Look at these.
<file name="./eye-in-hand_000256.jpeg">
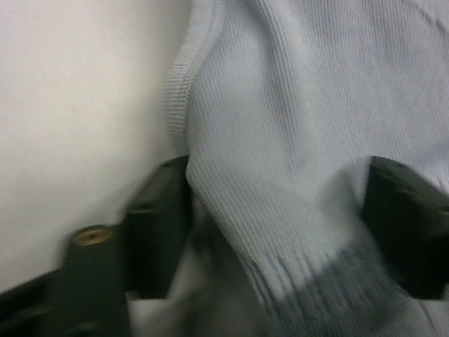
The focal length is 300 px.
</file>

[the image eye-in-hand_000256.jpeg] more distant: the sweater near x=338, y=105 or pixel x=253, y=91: sweater near x=338, y=105
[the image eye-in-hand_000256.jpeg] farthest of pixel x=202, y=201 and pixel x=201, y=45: pixel x=201, y=45
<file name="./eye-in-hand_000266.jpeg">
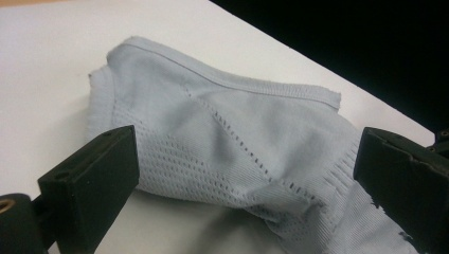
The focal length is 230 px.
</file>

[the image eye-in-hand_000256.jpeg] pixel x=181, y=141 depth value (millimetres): 108
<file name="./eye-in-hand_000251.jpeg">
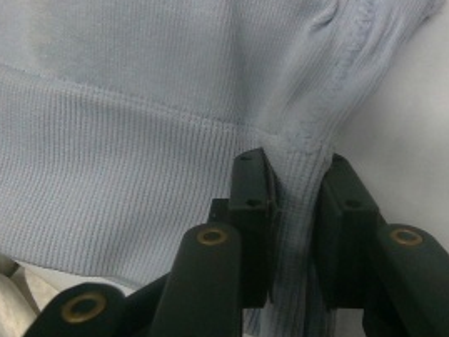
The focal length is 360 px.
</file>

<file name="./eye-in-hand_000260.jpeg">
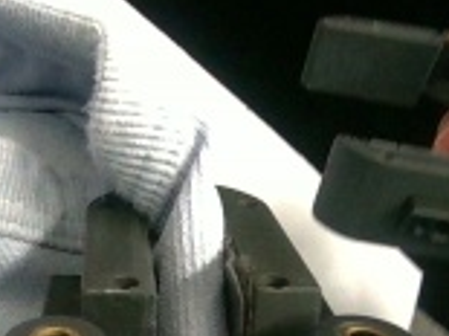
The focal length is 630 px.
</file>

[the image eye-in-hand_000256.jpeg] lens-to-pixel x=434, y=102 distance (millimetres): 176
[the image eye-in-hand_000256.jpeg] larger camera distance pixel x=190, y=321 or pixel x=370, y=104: pixel x=370, y=104
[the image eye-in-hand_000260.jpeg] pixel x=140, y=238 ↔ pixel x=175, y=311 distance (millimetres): 11
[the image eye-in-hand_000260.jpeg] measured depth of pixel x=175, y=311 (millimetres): 85
